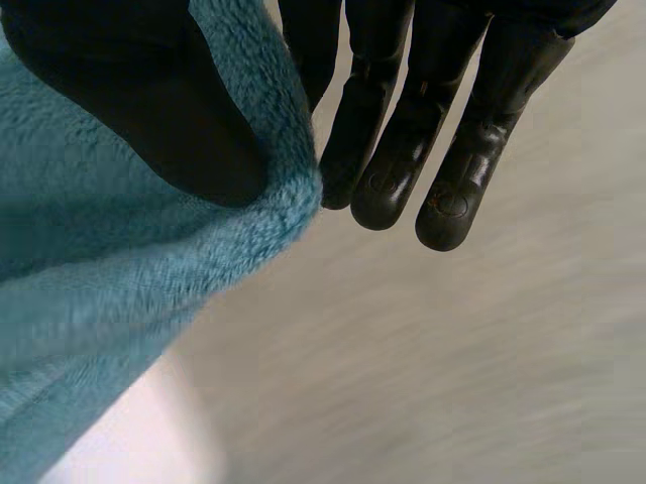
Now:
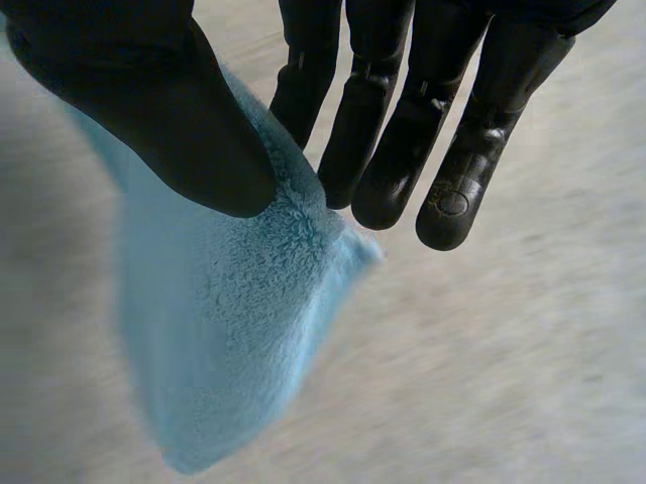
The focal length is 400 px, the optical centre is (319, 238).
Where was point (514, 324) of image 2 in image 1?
[636, 255]
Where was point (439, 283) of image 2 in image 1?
[560, 200]
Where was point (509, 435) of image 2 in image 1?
[598, 362]
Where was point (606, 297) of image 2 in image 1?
out of view
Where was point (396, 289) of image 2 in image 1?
[510, 200]
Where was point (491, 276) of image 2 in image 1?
[623, 200]
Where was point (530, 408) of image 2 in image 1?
[629, 342]
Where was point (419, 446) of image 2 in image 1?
[502, 355]
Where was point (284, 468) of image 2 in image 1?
[369, 350]
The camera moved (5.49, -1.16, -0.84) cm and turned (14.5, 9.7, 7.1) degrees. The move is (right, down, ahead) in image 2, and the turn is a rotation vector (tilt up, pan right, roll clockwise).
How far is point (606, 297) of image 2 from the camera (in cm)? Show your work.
Match in image 1: out of view, so can't triangulate
Depth by eye ≈ 64.9 cm
